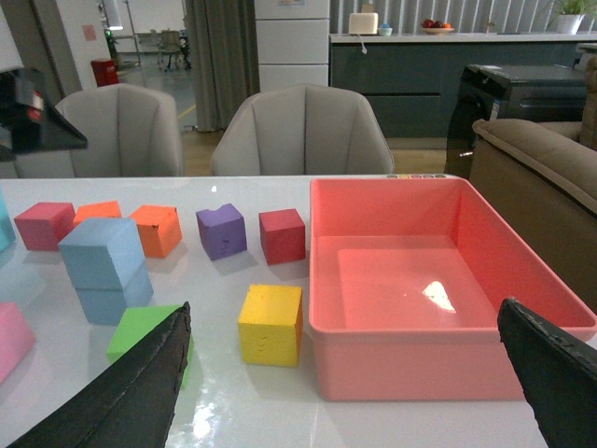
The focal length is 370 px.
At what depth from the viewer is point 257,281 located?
544mm

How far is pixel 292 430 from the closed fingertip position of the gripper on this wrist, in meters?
0.30

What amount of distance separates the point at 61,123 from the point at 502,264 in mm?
522

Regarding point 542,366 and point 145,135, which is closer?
point 542,366

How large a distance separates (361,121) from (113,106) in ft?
2.28

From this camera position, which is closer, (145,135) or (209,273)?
(209,273)

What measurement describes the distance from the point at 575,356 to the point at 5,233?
78.6 centimetres

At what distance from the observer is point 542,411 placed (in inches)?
3.30

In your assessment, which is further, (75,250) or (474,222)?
(474,222)

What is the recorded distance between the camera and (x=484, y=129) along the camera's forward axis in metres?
1.67

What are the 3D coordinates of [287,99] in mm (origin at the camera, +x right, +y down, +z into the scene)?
(-32, -367, 1052)

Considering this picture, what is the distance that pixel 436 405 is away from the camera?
1.203 ft

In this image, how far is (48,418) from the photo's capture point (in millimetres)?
64

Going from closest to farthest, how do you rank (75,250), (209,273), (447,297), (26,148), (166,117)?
1. (26,148)
2. (75,250)
3. (447,297)
4. (209,273)
5. (166,117)

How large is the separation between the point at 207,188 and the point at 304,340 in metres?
0.51

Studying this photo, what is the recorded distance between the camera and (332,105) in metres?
1.04

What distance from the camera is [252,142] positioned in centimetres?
103.7

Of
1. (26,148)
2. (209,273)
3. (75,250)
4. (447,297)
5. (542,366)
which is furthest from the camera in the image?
(209,273)

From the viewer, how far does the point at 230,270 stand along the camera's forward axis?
0.57 m

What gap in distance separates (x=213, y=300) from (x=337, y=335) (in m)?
0.25

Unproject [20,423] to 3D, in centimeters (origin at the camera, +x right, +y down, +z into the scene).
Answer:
(-26.9, 18.9, 35.7)

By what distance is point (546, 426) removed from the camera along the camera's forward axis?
8.3 centimetres

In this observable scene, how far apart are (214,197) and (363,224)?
343mm

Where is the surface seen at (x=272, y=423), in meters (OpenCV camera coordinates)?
(-0.025, 0.187, 0.354)

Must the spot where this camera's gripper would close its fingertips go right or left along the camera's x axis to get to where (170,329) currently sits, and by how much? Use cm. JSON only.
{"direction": "left", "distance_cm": 3.8}

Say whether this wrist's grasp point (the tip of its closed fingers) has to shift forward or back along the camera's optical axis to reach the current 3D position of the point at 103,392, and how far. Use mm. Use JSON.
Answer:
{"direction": "back", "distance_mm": 31}

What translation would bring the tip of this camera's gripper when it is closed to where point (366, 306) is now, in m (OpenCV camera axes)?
(0.081, 0.080, 0.389)
